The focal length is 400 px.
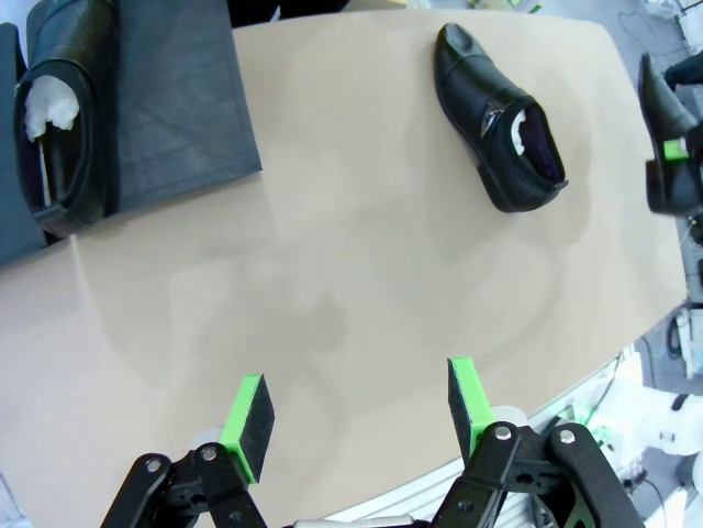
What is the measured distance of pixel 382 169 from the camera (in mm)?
460

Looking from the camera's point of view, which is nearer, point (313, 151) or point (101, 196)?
point (101, 196)

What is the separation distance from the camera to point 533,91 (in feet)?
1.737

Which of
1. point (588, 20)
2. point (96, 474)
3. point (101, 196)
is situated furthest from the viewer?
point (588, 20)

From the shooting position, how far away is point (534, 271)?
51.2 cm

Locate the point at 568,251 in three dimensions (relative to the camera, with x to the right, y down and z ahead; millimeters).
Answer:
(317, -28, 531)

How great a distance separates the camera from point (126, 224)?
15.08 inches

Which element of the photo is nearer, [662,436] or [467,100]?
[467,100]

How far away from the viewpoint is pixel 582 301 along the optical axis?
53.5 cm

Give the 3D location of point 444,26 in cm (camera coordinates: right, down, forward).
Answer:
(12.5, -33.4, 46.9)

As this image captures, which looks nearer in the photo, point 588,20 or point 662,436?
point 662,436

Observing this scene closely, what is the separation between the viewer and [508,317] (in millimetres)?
497

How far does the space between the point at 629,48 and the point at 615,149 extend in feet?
8.266

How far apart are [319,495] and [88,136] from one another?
0.439 metres

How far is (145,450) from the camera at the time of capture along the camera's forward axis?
37.5cm

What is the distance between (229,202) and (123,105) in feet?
0.512

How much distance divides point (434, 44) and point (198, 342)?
48.8cm

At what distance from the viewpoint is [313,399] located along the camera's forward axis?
42.8 centimetres

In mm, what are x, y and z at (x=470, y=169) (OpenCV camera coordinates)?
(152, -130, 492)

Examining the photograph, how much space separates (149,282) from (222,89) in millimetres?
212

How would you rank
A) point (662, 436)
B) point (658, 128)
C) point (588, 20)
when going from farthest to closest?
point (588, 20) → point (662, 436) → point (658, 128)

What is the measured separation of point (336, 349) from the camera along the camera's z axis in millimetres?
437

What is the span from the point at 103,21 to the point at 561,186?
504mm
